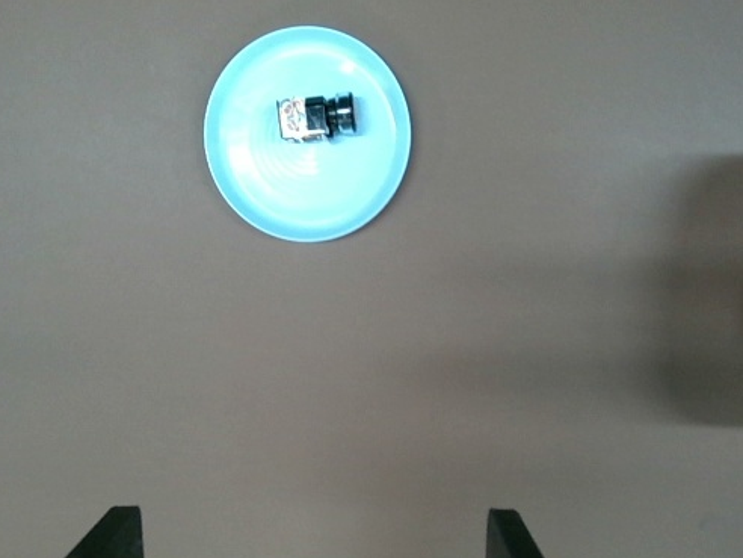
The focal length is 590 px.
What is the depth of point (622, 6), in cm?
50.3
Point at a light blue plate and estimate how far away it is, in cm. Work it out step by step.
Pixel: (314, 191)
Edge pixels: (307, 27), (307, 241)
Size in pixels = 241 − 27 = 214 px
Physical size ≈ 18.5 cm
Depth = focal length × physical size / size in pixels = 590 × 18.5 / 214 = 51.0 cm
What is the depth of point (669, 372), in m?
0.565
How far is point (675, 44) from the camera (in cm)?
50.7
